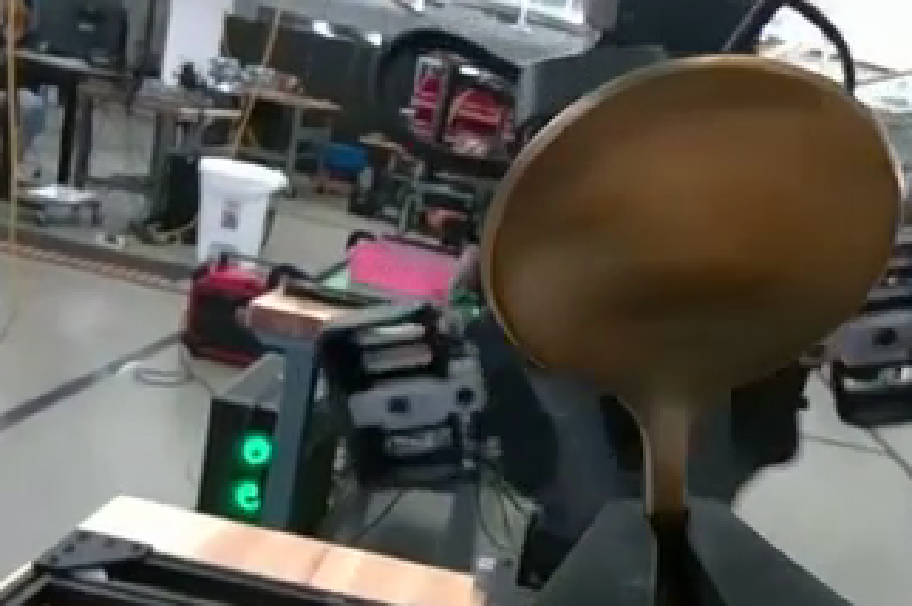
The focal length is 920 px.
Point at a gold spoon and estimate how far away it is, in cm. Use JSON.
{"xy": [686, 227], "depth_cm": 8.9}
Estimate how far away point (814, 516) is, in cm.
360.4
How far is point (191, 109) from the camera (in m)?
5.030
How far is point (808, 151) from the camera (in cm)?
8.6
